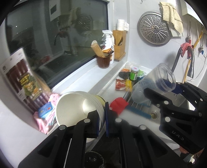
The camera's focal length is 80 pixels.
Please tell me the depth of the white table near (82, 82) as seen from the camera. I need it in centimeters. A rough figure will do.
46 centimeters
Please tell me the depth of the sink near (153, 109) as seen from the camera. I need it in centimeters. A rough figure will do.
64 centimeters
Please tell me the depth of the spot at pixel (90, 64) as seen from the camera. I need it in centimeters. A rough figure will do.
54 centimeters
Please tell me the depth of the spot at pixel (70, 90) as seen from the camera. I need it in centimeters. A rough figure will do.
41 centimeters
